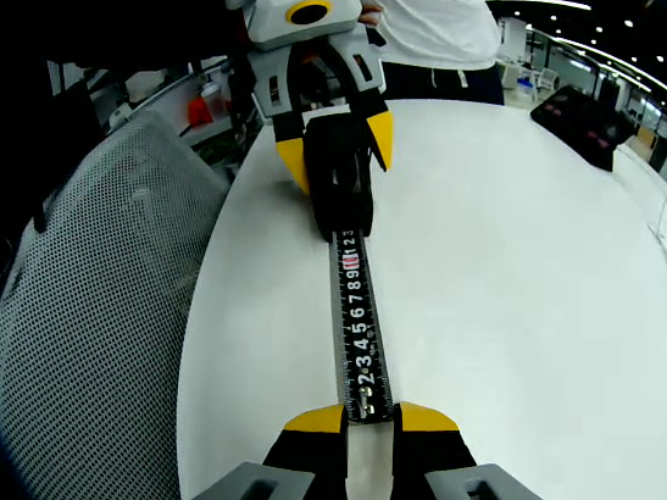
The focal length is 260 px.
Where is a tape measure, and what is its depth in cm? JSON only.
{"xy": [359, 335], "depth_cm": 14.3}
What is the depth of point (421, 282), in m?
0.167
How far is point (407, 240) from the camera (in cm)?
18.9
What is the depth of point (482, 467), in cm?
5.1
